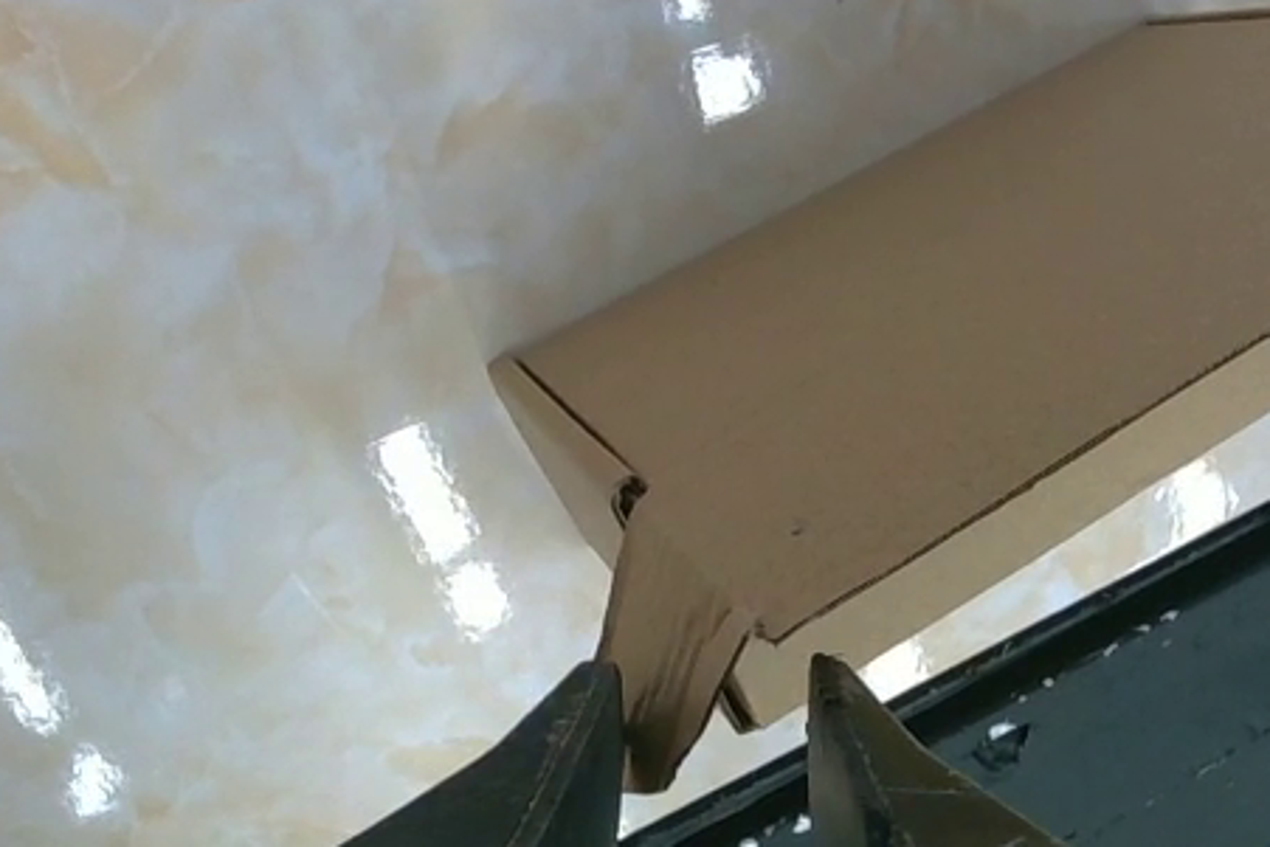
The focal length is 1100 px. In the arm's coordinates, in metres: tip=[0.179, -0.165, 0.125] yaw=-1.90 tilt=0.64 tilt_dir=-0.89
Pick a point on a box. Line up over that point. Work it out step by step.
Box: at (863, 409)
Spot straight below the gripper: (528, 475)
Gap right in the picture ≈ 0.031 m
Gap up in the picture ≈ 0.032 m
Picture right, in the arm's axes = (cos(yaw), sin(yaw)) = (cos(-1.90), sin(-1.90)) = (-0.323, -0.946)
Picture up, in the arm's axes = (-sin(yaw), cos(yaw)) = (0.946, -0.323)
Move = gap right * picture right + gap up * picture up = 0.031 * (-0.323, -0.946) + 0.032 * (0.946, -0.323) = (0.020, -0.040) m
Target = tip + move = (0.179, -0.165) + (0.020, -0.040) = (0.199, -0.205) m
Distance to move = sqrt(0.020^2 + (-0.040)^2) = 0.045 m
Lined up to begin with (within 0.02 m)? 0.045 >= 0.02, so no
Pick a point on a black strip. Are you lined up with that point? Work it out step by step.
Black strip: at (1262, 671)
Spot straight below the gripper: (528, 475)
Gap right in the picture ≈ 0.239 m
Gap up in the picture ≈ -0.094 m
Picture right, in the arm's axes = (cos(yaw), sin(yaw)) = (cos(-1.90), sin(-1.90)) = (-0.323, -0.946)
Picture up, in the arm's axes = (-sin(yaw), cos(yaw)) = (0.946, -0.323)
Move = gap right * picture right + gap up * picture up = 0.239 * (-0.323, -0.946) + (-0.094) * (0.946, -0.323) = (-0.166, -0.196) m
Target = tip + move = (0.179, -0.165) + (-0.166, -0.196) = (0.013, -0.361) m
Distance to move = sqrt((-0.166)^2 + (-0.196)^2) = 0.257 m
Lined up (within 0.02 m)? 0.257 >= 0.02, so no
